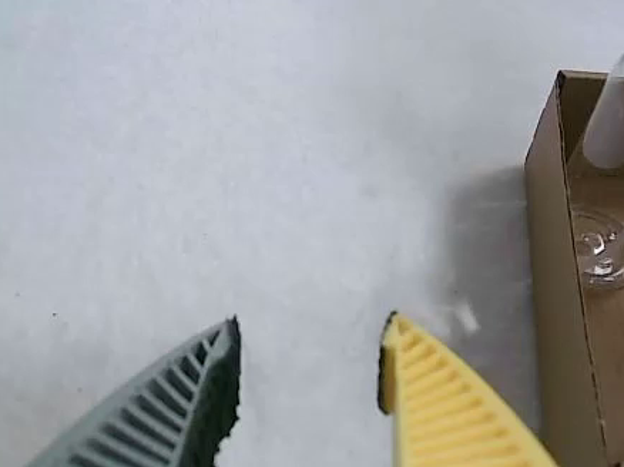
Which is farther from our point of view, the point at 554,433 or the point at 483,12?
the point at 483,12

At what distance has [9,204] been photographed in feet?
0.880

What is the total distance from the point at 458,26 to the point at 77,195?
0.216 meters

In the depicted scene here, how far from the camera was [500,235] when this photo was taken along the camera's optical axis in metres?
0.261

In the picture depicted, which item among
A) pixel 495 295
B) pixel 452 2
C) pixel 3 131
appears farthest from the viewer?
pixel 452 2

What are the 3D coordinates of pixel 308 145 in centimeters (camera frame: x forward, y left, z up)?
(29.0, 0.2, 4.0)

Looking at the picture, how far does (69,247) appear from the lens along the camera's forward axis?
0.255 metres

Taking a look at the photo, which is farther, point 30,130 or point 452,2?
point 452,2

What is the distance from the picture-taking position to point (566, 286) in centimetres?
20.2

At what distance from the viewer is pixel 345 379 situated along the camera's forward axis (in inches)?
8.80

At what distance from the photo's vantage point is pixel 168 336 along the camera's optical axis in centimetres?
23.2

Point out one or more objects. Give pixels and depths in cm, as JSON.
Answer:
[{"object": "cardboard box", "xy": [554, 286], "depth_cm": 21.5}]

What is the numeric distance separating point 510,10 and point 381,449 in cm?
25.5

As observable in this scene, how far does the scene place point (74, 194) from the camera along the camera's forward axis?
0.272 metres

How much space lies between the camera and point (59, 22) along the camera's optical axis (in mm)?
348

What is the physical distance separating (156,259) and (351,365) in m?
0.087

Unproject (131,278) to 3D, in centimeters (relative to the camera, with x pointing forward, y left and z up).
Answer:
(24.7, 7.0, -1.7)

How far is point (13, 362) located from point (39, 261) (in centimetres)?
4.3
